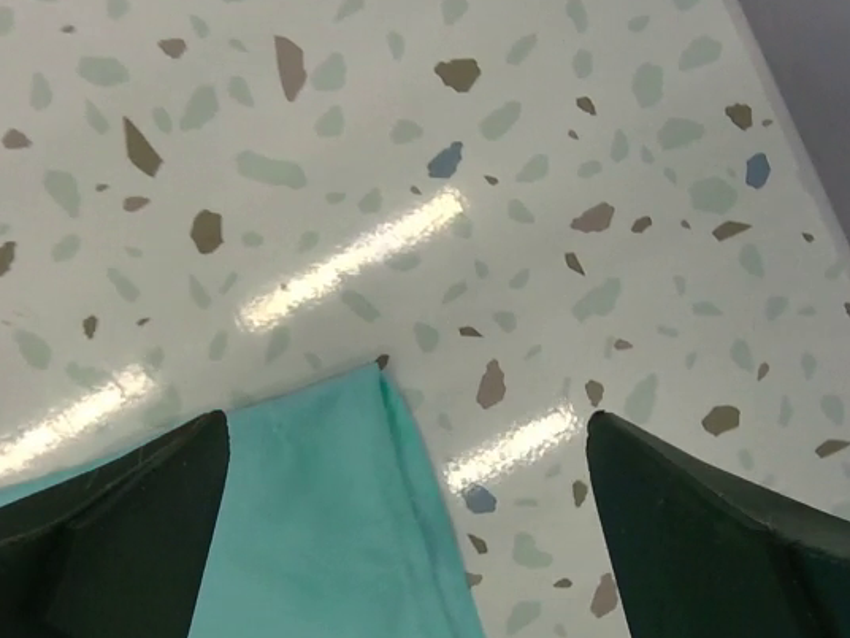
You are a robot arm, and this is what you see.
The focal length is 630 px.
Distance from the jaw tips to the fabric @ column 338, row 614 along the approach axis? Give it in inches. Return JSON. -> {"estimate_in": 0.5}
Side offset from my fingertips to the fabric @ column 338, row 614? Give it in inches. Return JSON. Count right as positive. -> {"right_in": -1.3}
